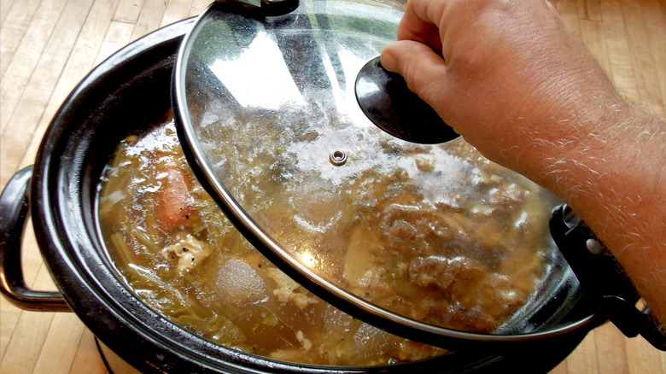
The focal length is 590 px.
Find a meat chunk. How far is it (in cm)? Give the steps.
Pixel: (445, 272)
Opposite edges: (409, 271), (487, 273)
Span in the image = √((487 - 409)² + (273 - 271)²) = 78 px
Actual span ≈ 4.4 cm
Distance = focal length × actual span / span in the image = 590 × 4.4 / 78 = 33.3 cm
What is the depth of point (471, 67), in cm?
29.2
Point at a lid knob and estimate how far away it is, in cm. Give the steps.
Pixel: (398, 107)
Opposite edges: (358, 74), (444, 142)
Span in the image = √((444 - 358)² + (142 - 74)²) = 110 px
Actual span ≈ 6.4 cm
Distance = focal length × actual span / span in the image = 590 × 6.4 / 110 = 34.3 cm
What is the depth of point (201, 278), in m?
0.392
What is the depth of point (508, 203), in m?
0.352
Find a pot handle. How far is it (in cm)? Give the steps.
Pixel: (603, 277)
Opposite edges: (553, 209), (659, 349)
Span in the image = √((659 - 553)² + (349 - 209)²) = 176 px
Actual span ≈ 9.3 cm
Distance = focal length × actual span / span in the image = 590 × 9.3 / 176 = 31.2 cm
